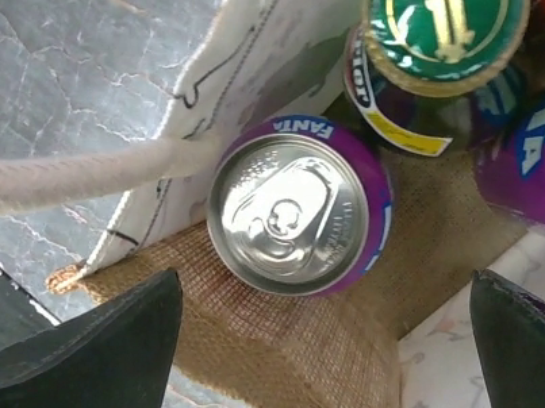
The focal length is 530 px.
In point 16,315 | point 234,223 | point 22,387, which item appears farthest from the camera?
point 16,315

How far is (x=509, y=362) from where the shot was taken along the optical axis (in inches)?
4.38

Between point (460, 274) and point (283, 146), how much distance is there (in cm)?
14.6

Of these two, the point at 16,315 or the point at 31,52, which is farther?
the point at 16,315

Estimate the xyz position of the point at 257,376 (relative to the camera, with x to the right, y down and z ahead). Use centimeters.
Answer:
(-0.4, 4.9, 15.0)

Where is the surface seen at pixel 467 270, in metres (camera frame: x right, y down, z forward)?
(0.101, 0.035, 0.264)

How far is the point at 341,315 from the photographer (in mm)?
217

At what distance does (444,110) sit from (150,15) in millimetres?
199

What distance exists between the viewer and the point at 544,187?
6.21 inches

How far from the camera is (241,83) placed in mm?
153

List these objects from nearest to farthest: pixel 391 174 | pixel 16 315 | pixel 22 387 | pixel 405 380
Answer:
pixel 22 387, pixel 405 380, pixel 391 174, pixel 16 315

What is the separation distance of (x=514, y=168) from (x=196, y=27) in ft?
0.601

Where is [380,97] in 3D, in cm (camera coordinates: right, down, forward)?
(3.0, -2.9, 14.6)

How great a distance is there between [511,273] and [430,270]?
4.1 centimetres

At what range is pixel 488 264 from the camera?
0.853 ft

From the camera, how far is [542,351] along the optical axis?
9.3 centimetres

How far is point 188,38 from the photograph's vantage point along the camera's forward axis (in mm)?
290

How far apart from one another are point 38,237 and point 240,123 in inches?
8.31

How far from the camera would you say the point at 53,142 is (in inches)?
12.68

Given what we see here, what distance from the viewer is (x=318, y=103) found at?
242 mm

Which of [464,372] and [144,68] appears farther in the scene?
[144,68]

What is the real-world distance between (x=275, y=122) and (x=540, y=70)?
97 millimetres

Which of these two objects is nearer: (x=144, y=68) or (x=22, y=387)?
(x=22, y=387)
